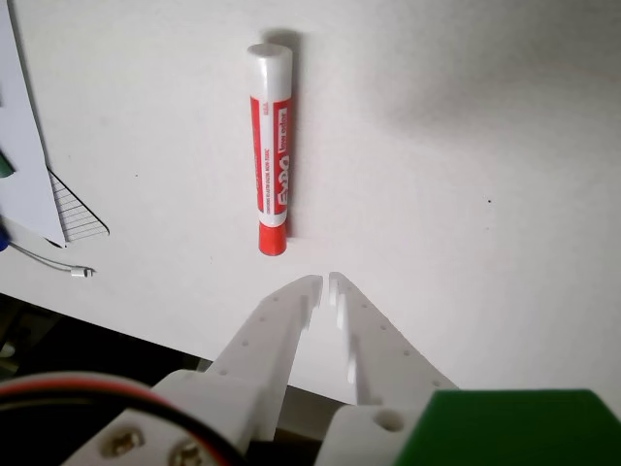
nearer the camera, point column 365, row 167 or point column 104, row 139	Point column 365, row 167
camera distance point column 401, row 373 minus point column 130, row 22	-7.0 cm
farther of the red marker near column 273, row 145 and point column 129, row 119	Point column 129, row 119
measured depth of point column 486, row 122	14.7 cm
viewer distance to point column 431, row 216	18.6 cm
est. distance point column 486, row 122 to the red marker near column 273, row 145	9.4 cm
